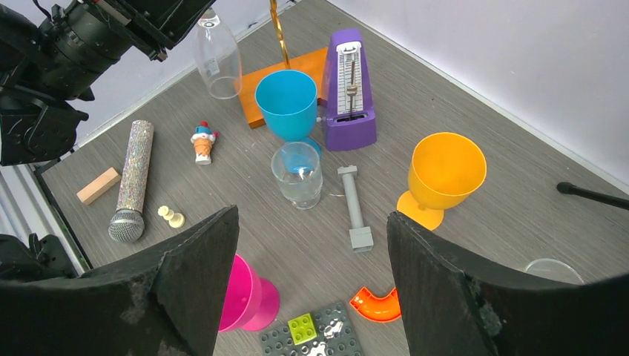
Moving straight along its axis, the tool tip reaches the level of the blue goblet seen at (285, 100) after 0.323 metres.
Distance from the fingertips to the purple metronome: 0.355 metres.
The lateral move that lines the hand up with the blue goblet seen at (285, 100) is 0.045 metres left.
The straight-line distance between the gripper tips and the yellow goblet seen at (442, 170) is 0.340 metres.
